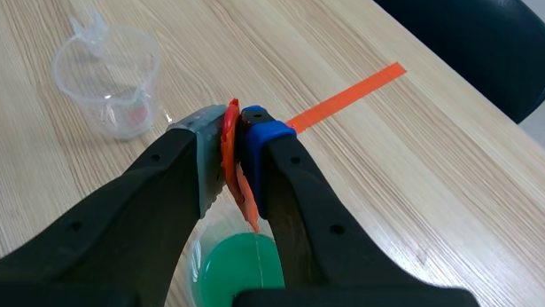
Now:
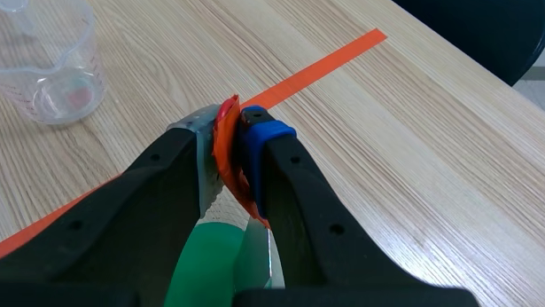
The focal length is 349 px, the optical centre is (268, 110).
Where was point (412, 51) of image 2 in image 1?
[428, 86]
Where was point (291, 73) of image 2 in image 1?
[318, 101]
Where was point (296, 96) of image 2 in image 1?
[322, 123]
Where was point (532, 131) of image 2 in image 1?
[532, 168]
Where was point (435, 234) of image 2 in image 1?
[435, 254]
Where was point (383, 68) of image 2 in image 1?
[400, 101]
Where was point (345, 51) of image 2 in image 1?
[367, 83]
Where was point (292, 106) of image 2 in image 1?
[318, 132]
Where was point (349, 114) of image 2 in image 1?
[367, 142]
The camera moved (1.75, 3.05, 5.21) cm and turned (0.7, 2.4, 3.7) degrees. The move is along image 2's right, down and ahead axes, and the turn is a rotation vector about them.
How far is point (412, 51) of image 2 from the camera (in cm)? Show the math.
In image 1: (428, 86)
Lens distortion: small
With the camera's turn undone = (428, 86) rotated by (-0.7, -2.4, -3.7) degrees = (409, 81)
Disparity in y = 81 - 51 = 30 px
Pixels from centre = 81 - 110 = -29 px
Depth = (focal length * move down - pixels from centre * move ahead) / disparity = (349 * 3.05 - (-29) * 5.21) / 30 = (1064.45 - (-151.09)) / 30 = 1215.54 / 30 = 40.5 cm
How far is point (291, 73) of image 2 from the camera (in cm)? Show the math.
In image 1: (318, 101)
Lens distortion: small
With the camera's turn undone = (318, 101) rotated by (-0.7, -2.4, -3.7) degrees = (303, 103)
Disparity in y = 103 - 73 = 30 px
Pixels from centre = 103 - 110 = -7 px
Depth = (focal length * move down - pixels from centre * move ahead) / disparity = (349 * 3.05 - (-7) * 5.21) / 30 = (1064.45 - (-36.47)) / 30 = 1100.92 / 30 = 36.7 cm
